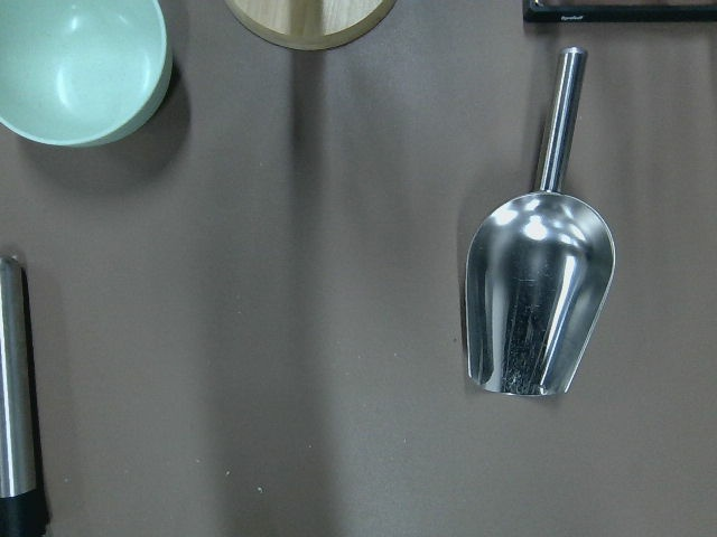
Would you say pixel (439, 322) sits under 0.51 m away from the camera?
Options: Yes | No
Yes

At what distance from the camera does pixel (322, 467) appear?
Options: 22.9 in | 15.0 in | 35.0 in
15.0 in

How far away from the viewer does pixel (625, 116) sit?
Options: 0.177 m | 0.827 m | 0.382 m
0.382 m

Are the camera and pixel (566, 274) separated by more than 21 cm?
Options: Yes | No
Yes

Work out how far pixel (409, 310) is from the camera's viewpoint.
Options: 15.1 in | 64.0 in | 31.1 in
15.1 in

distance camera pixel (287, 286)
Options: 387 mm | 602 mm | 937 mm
387 mm

